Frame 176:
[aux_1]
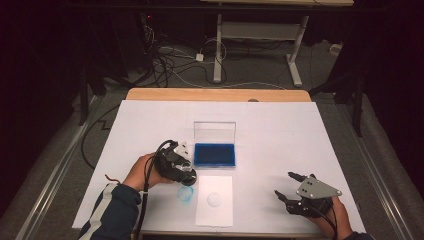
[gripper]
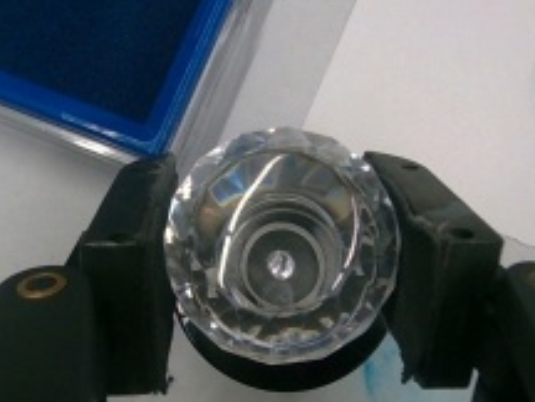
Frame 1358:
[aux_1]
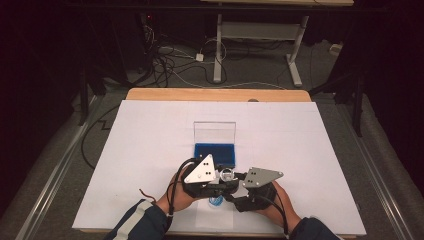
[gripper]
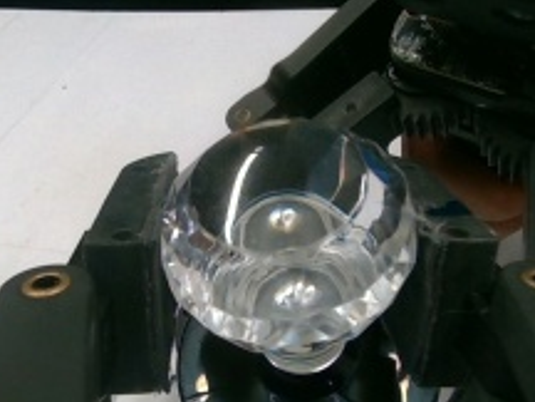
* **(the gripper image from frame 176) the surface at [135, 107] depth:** 5.4in
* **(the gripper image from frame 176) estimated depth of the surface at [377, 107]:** 6.1in
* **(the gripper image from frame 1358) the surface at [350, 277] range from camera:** 3.3in
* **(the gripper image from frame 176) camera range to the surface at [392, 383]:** 5.4in
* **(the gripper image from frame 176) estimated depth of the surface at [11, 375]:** 2.3in
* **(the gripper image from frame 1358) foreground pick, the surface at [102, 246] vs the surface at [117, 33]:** The surface at [102, 246]
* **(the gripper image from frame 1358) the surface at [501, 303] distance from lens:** 3.1in
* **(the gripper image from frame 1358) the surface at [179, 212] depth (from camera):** 3.6in
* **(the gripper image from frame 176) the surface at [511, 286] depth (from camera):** 3.0in
